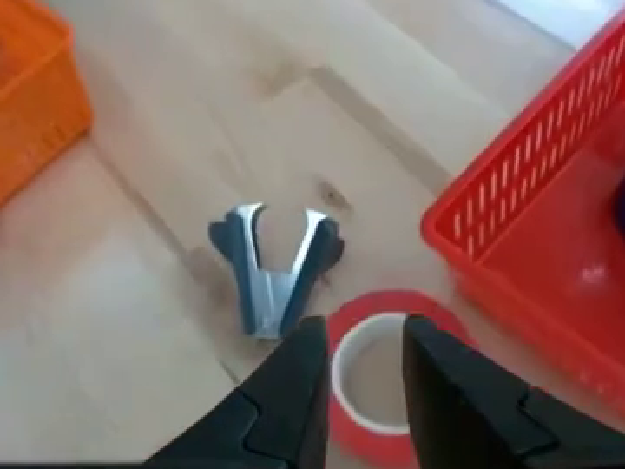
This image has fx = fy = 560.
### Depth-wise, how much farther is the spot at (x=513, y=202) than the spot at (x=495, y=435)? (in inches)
6.4 inches

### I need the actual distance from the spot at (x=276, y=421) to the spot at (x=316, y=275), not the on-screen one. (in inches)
6.6 inches

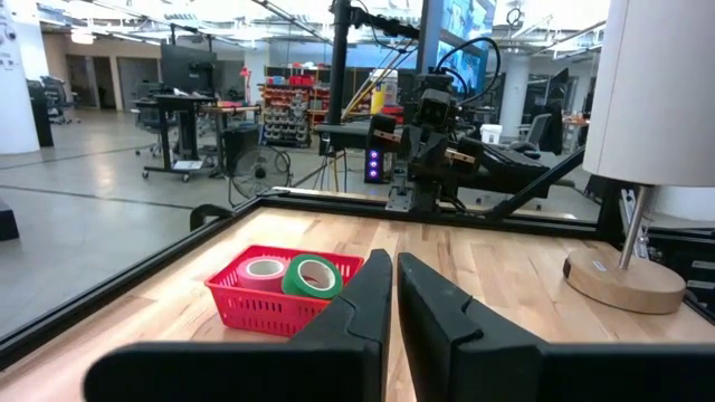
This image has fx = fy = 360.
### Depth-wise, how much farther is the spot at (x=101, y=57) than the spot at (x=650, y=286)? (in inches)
157.3 inches

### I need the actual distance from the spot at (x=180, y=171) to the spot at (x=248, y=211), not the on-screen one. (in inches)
119.1 inches

